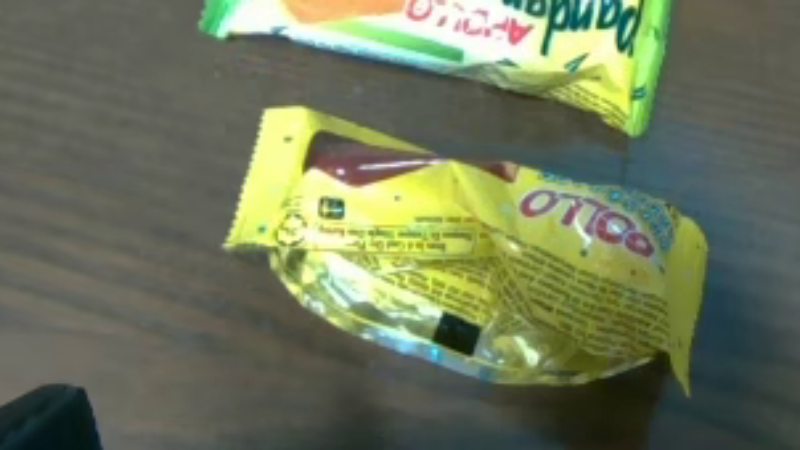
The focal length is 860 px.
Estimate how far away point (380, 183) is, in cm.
19.2
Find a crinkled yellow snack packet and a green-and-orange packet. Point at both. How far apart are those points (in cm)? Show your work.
Crinkled yellow snack packet: pixel (517, 273), depth ≈ 18.4 cm
Green-and-orange packet: pixel (536, 22), depth ≈ 22.4 cm
Gap in the image plane ≈ 5.9 cm
Depth gap = 22.4 - 18.4 = 4.0 cm
Distance = sqrt(gap in the image plane^2 + depth gap^2) = sqrt(5.9^2 + 4.0^2) = 7.1 cm
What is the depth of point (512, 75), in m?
0.23
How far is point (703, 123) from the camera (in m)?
0.24
